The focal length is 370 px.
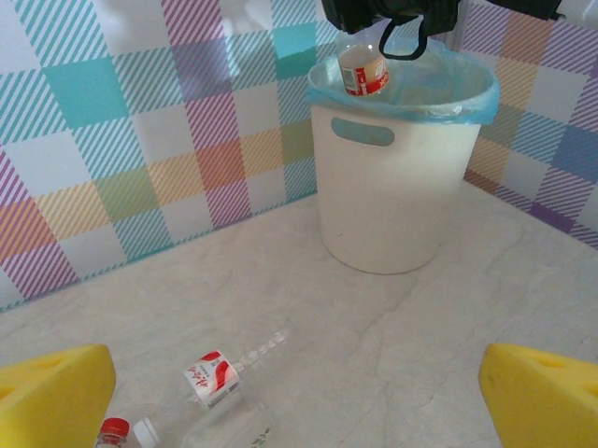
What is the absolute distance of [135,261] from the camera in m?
0.708

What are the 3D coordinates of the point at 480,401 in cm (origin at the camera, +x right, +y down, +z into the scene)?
(23.0, 21.8, 44.7)

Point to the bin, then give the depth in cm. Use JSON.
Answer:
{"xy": [383, 206], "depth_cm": 52.9}

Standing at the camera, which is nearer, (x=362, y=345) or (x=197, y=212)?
(x=362, y=345)

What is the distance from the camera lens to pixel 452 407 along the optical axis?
1.456 feet

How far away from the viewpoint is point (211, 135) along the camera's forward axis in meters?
0.659

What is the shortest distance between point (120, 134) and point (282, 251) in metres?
0.336

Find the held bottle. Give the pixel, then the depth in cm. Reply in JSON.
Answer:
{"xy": [363, 70], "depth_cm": 45.3}

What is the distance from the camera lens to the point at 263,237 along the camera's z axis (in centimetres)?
71.5

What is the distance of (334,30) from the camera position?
67.5cm

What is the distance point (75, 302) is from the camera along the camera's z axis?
0.606m

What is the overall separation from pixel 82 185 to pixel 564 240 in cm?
85.0

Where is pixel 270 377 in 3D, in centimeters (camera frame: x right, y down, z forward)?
(-3.1, 20.2, 48.5)

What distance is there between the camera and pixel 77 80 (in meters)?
0.510

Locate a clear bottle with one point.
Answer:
(220,393)

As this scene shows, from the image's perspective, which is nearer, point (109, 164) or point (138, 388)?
point (138, 388)

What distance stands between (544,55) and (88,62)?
0.779 metres

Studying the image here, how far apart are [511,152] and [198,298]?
72.0cm

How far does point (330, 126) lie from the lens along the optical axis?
0.495 m
